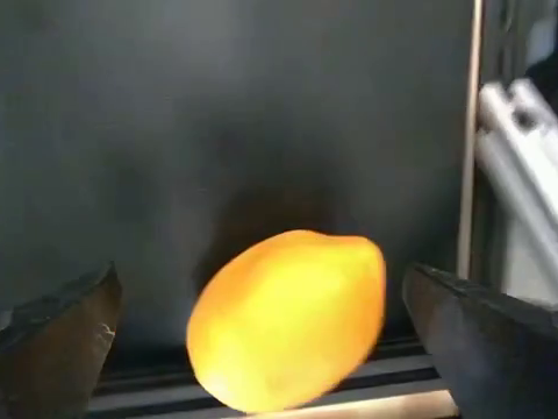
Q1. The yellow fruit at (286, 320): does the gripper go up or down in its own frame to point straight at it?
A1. down

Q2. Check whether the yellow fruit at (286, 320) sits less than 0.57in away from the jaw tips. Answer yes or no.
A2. no

